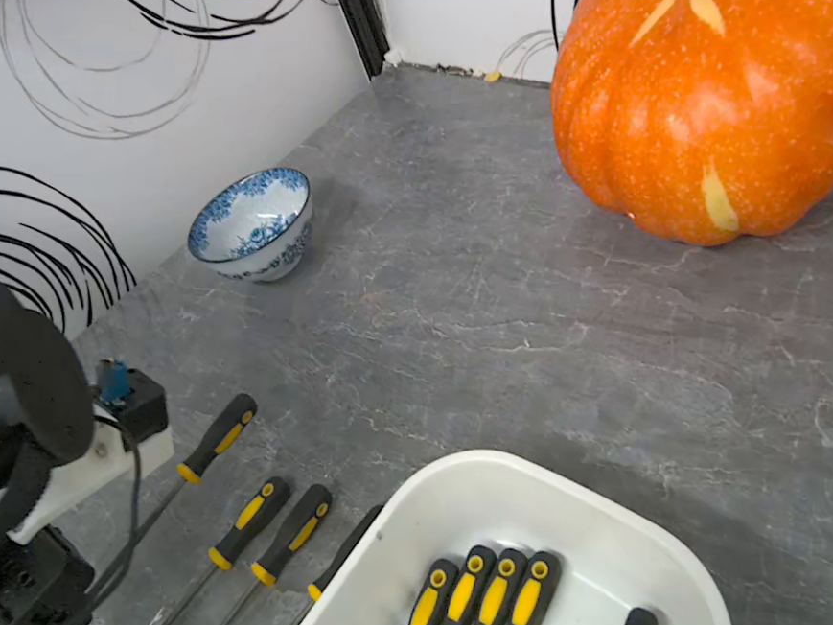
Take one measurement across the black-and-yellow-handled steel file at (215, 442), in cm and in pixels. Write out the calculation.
Actual span ~ 7.4 cm
Opposite edges: (185, 481), (251, 397)
Span in the image = sqrt((251 - 185)**2 + (481 - 397)**2) = 107 px
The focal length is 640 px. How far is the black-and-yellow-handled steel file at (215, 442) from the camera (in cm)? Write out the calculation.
Distance = focal length * actual span / span in the image = 640 * 7.4 / 107 = 44.3 cm
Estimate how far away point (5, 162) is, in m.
0.607
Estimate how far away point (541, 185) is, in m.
0.555
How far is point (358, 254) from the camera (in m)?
0.574
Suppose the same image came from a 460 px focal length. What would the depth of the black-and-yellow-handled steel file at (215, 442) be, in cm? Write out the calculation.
Distance = focal length * actual span / span in the image = 460 * 7.4 / 107 = 31.8 cm
